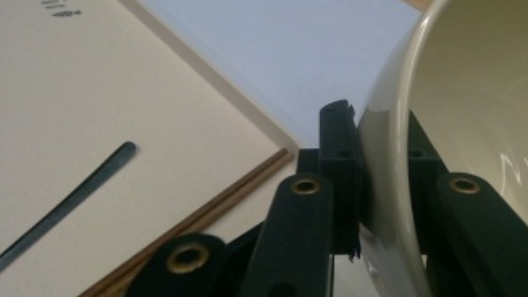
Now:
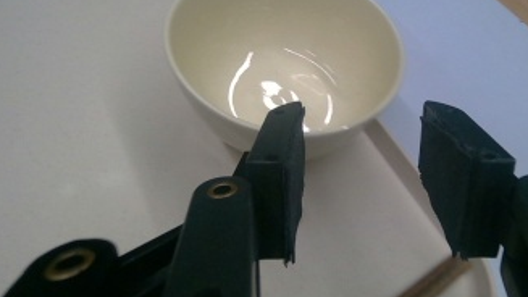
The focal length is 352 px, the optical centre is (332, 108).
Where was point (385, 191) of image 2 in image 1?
[220, 118]
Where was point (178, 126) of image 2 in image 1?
[17, 103]
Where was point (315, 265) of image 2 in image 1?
[153, 182]
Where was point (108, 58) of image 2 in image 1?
out of view
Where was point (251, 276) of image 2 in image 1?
on the gripper
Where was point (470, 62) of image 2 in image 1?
[307, 12]
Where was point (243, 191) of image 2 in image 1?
on the gripper
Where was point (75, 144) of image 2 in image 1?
out of view
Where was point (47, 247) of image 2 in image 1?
out of view
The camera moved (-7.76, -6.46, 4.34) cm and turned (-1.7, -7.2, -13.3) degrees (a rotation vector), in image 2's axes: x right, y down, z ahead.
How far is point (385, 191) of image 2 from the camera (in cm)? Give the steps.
In image 1: (220, 118)
Lens distortion: small
Without the rotation = (220, 118) rotated by (1.7, 7.2, 13.3) degrees = (269, 87)
Disparity in x = 269 - 385 = -116 px
Pixels from centre = 269 - 332 = -63 px
Depth = (focal length * move right - pixels from centre * move ahead) / disparity = (352 * (-7.76) - (-63) * 4.34) / (-116) = (-2731.52 - (-273.42)) / (-116) = -2458.1 / (-116) = 21.2 cm
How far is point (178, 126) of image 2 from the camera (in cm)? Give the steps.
In image 1: (17, 103)
Lens distortion: small
Without the rotation = (17, 103) rotated by (1.7, 7.2, 13.3) degrees = (97, 33)
Disparity in y = 33 - 126 = -93 px
Pixels from centre = 33 - 108 = -75 px
Depth = (focal length * move down - pixels from centre * move ahead) / disparity = (352 * (-6.46) - (-75) * 4.34) / (-93) = (-2273.92 - (-325.5)) / (-93) = -1948.42 / (-93) = 21.0 cm
